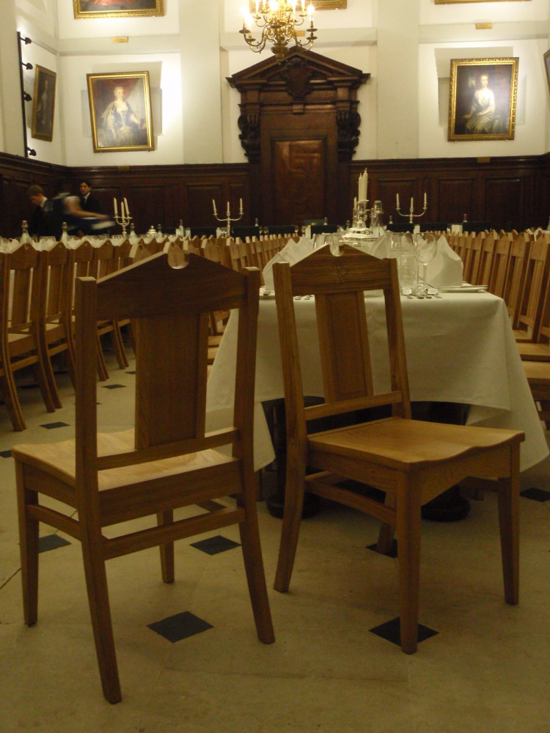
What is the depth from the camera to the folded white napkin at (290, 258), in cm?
341.4
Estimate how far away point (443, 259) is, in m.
3.11
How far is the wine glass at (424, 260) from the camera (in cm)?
311.2
